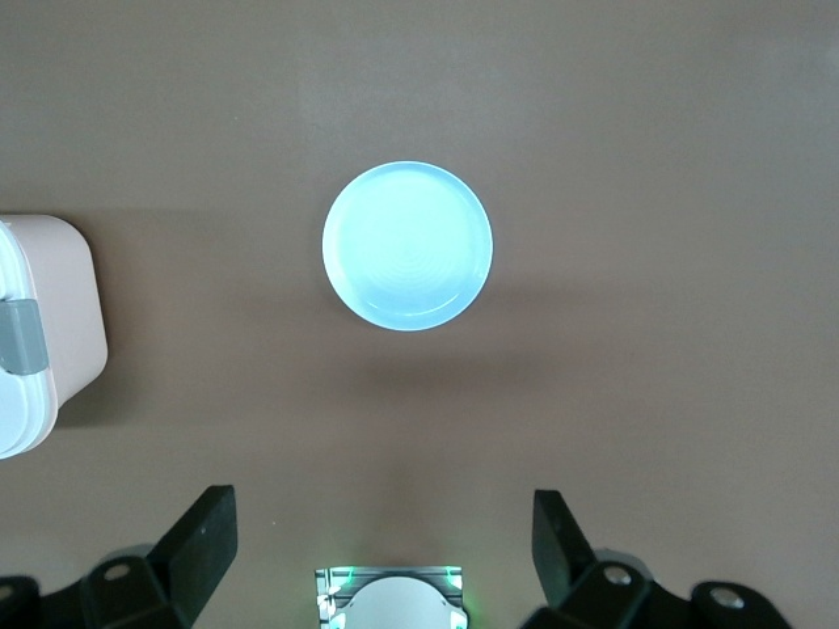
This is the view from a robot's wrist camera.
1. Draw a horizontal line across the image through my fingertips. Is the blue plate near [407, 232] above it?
yes
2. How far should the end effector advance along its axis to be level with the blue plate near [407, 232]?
41.2 cm
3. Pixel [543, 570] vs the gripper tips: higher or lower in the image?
lower
